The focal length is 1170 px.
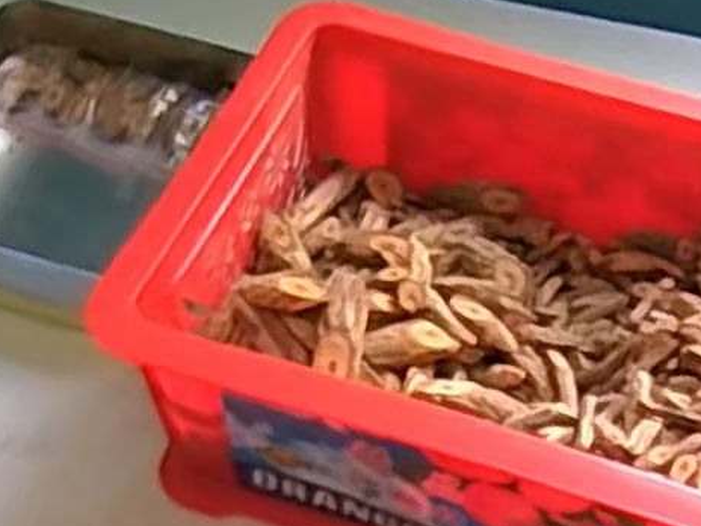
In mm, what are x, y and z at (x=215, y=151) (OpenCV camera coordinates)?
(-59, -49, 536)

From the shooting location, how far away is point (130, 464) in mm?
578

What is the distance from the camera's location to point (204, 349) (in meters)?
0.49

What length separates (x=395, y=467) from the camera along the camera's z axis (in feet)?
1.64

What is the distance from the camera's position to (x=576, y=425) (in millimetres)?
521

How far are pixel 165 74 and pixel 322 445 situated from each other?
331 millimetres

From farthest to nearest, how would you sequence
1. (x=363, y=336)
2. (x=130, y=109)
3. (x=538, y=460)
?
1. (x=130, y=109)
2. (x=363, y=336)
3. (x=538, y=460)

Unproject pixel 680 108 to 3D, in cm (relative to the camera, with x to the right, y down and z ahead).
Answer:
(15.7, -7.4, 54.8)

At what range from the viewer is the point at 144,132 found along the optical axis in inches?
28.11

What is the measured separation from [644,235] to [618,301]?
0.131ft

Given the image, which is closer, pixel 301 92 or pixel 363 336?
pixel 363 336

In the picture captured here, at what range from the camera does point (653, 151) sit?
0.56m

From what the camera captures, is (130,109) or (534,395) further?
(130,109)

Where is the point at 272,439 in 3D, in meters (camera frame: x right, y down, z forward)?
(-0.034, 0.079, 0.527)

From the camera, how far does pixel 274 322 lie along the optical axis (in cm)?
53.6

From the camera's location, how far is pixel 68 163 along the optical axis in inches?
28.44

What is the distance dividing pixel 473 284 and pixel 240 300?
11.1 centimetres

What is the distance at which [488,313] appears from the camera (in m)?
0.55

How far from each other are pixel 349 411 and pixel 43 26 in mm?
376

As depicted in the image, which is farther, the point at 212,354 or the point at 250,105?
the point at 250,105

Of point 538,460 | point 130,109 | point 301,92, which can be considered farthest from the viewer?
point 130,109

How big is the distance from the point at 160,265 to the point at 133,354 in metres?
0.04
